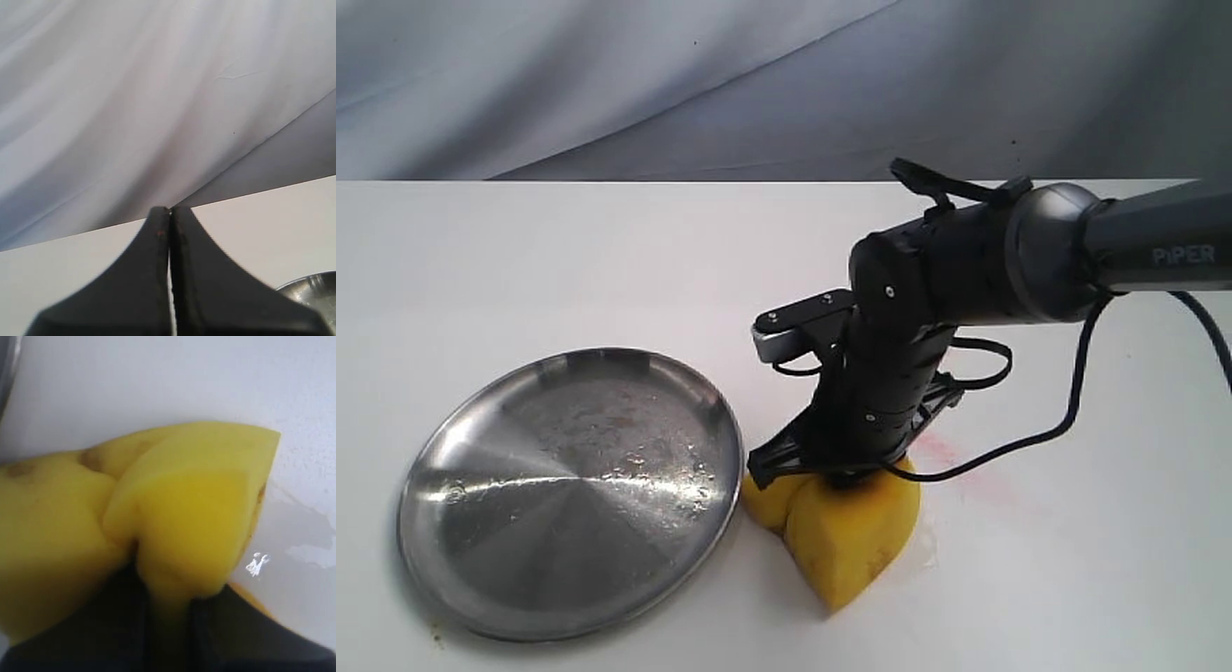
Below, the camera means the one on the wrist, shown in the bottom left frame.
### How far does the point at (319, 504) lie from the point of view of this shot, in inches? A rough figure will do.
Roughly 5 inches from the viewpoint.

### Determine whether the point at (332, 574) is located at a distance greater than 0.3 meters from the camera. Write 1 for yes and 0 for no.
0

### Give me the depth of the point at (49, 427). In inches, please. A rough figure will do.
About 5 inches.

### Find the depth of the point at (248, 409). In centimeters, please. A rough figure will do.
I'd say 12 centimeters.

